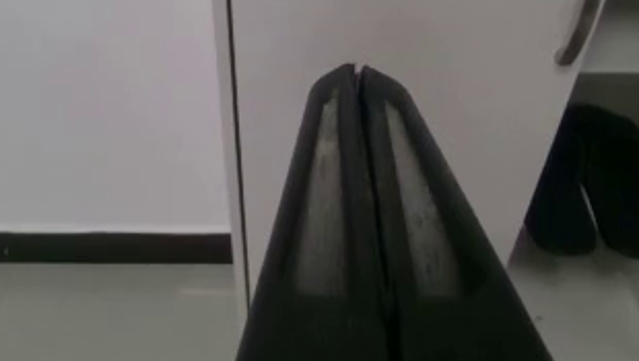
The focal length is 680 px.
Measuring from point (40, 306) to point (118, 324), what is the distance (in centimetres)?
13.1

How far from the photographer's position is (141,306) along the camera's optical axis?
1.082 m

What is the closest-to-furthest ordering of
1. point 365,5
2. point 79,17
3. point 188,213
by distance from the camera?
point 365,5, point 79,17, point 188,213

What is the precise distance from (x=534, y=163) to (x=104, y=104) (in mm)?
567

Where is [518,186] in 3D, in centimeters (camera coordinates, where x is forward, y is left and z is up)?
(60.0, -17.2, -0.4)

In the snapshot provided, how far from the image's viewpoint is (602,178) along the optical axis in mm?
788

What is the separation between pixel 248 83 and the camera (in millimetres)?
486

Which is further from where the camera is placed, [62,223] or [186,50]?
[62,223]

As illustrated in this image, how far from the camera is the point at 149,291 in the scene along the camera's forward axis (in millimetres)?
1096

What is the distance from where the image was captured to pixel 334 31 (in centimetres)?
46.0

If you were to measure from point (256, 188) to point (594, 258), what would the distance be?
0.623 meters

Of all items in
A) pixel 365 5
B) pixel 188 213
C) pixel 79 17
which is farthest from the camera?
pixel 188 213

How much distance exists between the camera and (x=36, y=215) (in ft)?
3.433

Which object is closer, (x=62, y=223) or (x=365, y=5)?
(x=365, y=5)

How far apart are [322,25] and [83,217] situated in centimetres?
72.3

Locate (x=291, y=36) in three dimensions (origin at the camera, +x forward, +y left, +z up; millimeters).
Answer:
(458, 20, 99)

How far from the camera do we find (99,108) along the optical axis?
0.889 metres

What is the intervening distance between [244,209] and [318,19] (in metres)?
0.201

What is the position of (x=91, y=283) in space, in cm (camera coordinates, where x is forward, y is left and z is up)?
(109.9, 36.9, -16.4)

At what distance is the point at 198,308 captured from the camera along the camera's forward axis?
108.4 centimetres

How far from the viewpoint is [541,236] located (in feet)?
2.398

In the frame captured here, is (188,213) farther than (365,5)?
Yes

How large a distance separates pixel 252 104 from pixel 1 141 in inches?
22.93
